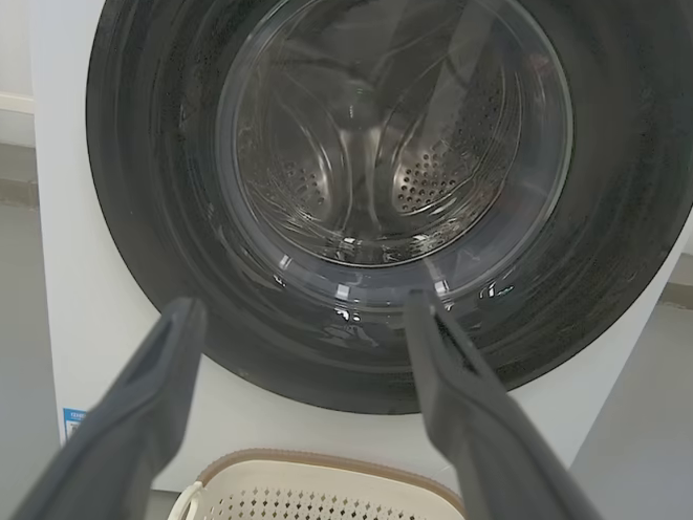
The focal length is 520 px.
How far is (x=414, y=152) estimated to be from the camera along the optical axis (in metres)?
0.444

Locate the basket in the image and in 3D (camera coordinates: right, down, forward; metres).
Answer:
(321, 493), at (-0.026, 0.235, 0.548)

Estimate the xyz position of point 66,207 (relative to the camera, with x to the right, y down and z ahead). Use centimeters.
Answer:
(-22.9, -4.3, 41.2)

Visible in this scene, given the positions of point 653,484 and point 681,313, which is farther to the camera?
point 681,313

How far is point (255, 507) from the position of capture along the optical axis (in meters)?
0.544

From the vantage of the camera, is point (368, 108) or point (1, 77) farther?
point (1, 77)

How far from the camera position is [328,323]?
0.458 meters

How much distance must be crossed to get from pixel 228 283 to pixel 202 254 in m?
0.033

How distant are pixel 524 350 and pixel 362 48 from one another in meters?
0.283

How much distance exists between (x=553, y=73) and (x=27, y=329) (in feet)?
2.587

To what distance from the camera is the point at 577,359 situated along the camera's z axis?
1.705 feet

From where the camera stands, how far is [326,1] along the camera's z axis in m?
0.358

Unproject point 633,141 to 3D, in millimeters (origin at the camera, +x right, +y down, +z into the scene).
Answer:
(205, -86, 376)

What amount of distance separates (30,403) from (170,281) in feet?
1.303

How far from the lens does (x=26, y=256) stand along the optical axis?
0.948m

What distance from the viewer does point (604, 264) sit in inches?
16.60

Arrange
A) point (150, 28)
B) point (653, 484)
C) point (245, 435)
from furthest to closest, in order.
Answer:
point (653, 484), point (245, 435), point (150, 28)

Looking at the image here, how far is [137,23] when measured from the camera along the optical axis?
327mm

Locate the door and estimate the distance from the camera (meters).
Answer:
[152,167], 0.385 meters
